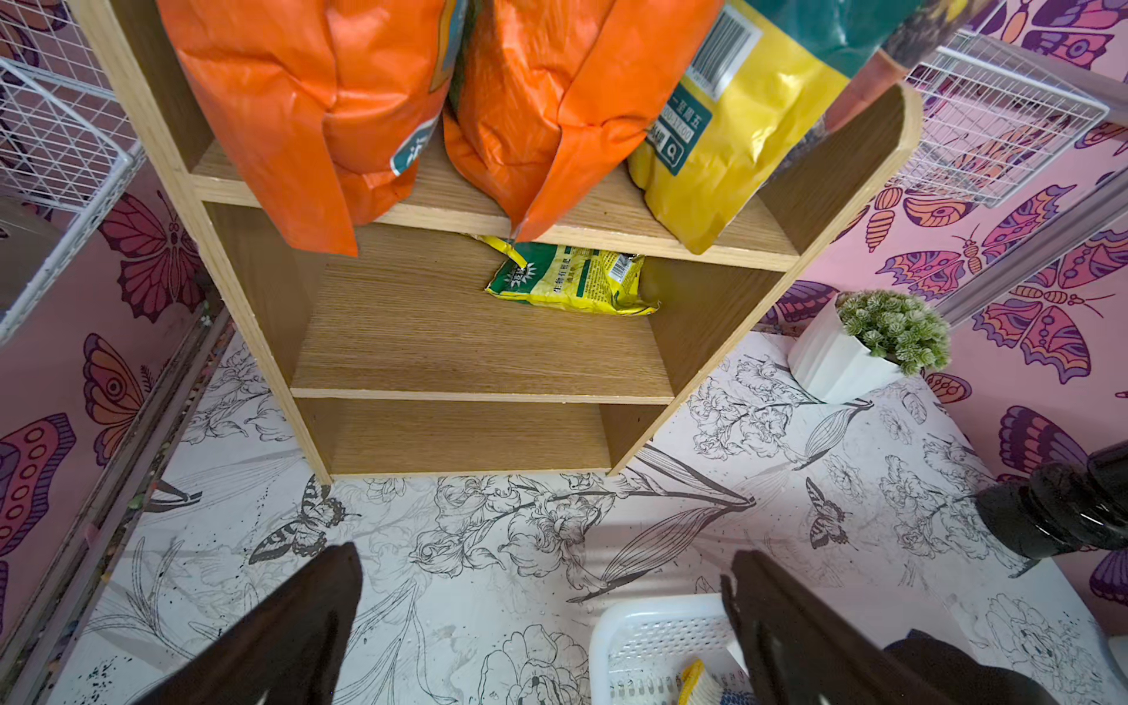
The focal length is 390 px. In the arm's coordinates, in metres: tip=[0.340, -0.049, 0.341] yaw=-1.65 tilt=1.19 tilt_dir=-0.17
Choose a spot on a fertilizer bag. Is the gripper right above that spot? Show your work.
Fertilizer bag: at (571, 288)
Spot straight below the gripper: (460, 669)
Offset right in the picture ≈ 0.049 m
Offset up in the picture ≈ 0.238 m
Picture right, in the arm's axes = (cos(yaw), sin(yaw)) = (cos(-1.65), sin(-1.65)) = (-0.079, -0.997)
Picture up, in the arm's axes = (-sin(yaw), cos(yaw)) = (0.997, -0.079)
Move = offset right * picture right + offset up * picture up = 0.049 * (-0.079, -0.997) + 0.238 * (0.997, -0.079) = (0.233, -0.068) m
Target = tip + move = (0.340, -0.049) + (0.233, -0.068) = (0.573, -0.117) m
Length of the move = sqrt(0.233^2 + (-0.068)^2) = 0.243 m
Lined up (within 0.02 m)? 0.243 >= 0.02, so no
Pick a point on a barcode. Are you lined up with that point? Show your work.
Barcode: at (719, 45)
Spot straight below the gripper: (460, 669)
Offset right in the picture ≈ 0.057 m
Offset up in the picture ≈ 0.170 m
Picture right, in the arm's axes = (cos(yaw), sin(yaw)) = (cos(-1.65), sin(-1.65)) = (-0.079, -0.997)
Picture up, in the arm's axes = (-sin(yaw), cos(yaw)) = (0.997, -0.079)
Move = offset right * picture right + offset up * picture up = 0.057 * (-0.079, -0.997) + 0.170 * (0.997, -0.079) = (0.165, -0.070) m
Target = tip + move = (0.340, -0.049) + (0.165, -0.070) = (0.505, -0.119) m
Length of the move = sqrt(0.165^2 + (-0.070)^2) = 0.179 m
Lined up (within 0.02 m)? 0.179 >= 0.02, so no
